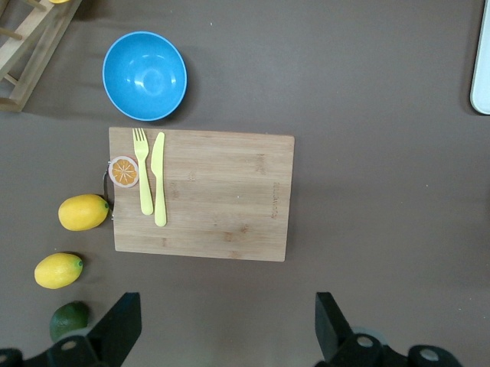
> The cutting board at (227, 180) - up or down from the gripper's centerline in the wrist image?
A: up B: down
A
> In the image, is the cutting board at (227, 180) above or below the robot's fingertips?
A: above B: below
A
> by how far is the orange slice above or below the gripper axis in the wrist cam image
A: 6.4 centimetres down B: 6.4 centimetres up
B
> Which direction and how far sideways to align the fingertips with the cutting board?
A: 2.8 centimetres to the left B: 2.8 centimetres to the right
A
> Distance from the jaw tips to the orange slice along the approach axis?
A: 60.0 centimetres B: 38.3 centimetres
B
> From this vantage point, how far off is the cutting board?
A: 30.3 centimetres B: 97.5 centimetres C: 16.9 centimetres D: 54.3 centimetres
D
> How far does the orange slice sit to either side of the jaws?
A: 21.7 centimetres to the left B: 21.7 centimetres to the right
A
